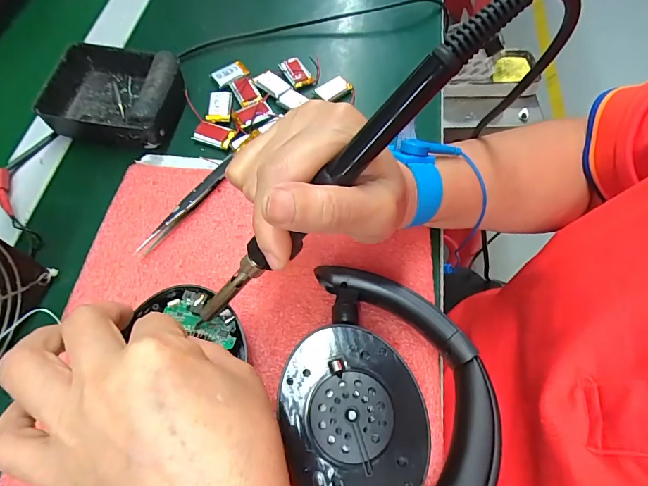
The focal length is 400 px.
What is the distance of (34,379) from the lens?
15.0 centimetres

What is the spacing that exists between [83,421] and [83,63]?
1.042 ft

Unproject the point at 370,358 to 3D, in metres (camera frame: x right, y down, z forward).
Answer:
(0.024, 0.061, 0.208)

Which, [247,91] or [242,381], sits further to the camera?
[247,91]

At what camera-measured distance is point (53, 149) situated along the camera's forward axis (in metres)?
0.32

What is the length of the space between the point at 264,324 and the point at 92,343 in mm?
105

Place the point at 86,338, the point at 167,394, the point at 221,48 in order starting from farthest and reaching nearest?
the point at 221,48 > the point at 86,338 > the point at 167,394

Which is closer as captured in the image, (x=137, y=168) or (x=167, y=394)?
(x=167, y=394)

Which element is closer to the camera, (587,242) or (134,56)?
(587,242)

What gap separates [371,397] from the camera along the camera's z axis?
199 millimetres

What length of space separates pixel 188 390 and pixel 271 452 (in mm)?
38

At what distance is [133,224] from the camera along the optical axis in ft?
0.91

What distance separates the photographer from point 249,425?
14.7 centimetres

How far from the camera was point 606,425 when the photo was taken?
0.570 ft

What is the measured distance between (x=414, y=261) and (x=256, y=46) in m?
0.27

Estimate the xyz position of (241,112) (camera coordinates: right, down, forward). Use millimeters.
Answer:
(-70, -110, 332)

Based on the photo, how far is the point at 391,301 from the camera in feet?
0.77

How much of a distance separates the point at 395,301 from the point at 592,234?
0.12 meters

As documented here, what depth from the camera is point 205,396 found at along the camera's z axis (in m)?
0.14

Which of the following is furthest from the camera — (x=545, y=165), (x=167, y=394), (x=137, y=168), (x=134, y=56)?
(x=134, y=56)

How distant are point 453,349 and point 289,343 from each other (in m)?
0.10

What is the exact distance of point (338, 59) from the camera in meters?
0.37

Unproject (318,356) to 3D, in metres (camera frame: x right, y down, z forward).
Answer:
(-0.003, 0.060, 0.210)
